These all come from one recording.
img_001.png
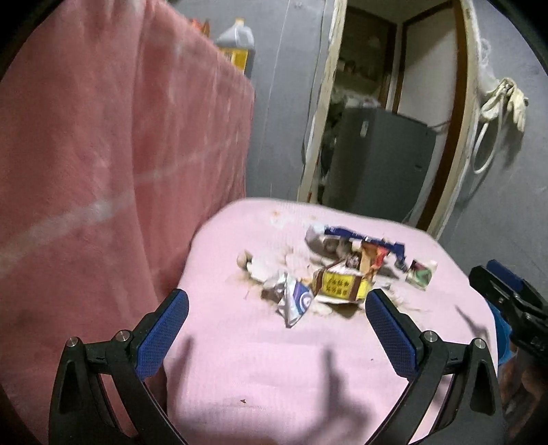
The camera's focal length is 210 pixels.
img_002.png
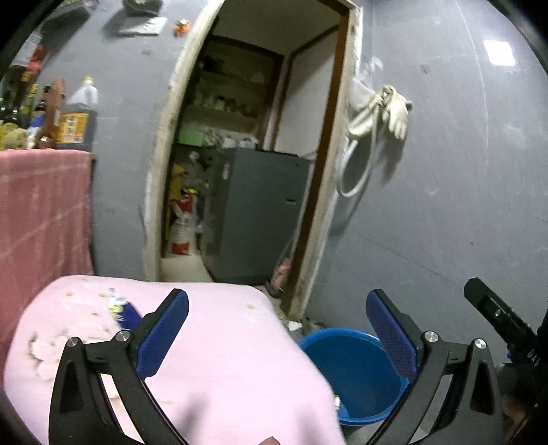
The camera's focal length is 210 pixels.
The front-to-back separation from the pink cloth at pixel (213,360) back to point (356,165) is 65 cm.
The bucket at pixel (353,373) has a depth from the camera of 45 cm.
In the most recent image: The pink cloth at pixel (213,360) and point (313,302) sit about 94 cm from each other.
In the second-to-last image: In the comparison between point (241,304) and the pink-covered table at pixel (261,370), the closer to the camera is the pink-covered table at pixel (261,370).
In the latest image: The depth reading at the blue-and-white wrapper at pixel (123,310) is 25 cm.
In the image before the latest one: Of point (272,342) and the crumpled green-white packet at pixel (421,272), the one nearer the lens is point (272,342).
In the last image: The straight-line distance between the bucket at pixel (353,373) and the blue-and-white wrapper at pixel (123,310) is 56 cm.
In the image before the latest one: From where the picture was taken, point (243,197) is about 65 cm away.
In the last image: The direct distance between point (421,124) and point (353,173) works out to 39 cm.
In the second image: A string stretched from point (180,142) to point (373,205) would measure 150 cm.
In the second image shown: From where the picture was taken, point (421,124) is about 60 cm away.
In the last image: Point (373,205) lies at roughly 83 cm from the camera.
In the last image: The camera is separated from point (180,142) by 148 cm.
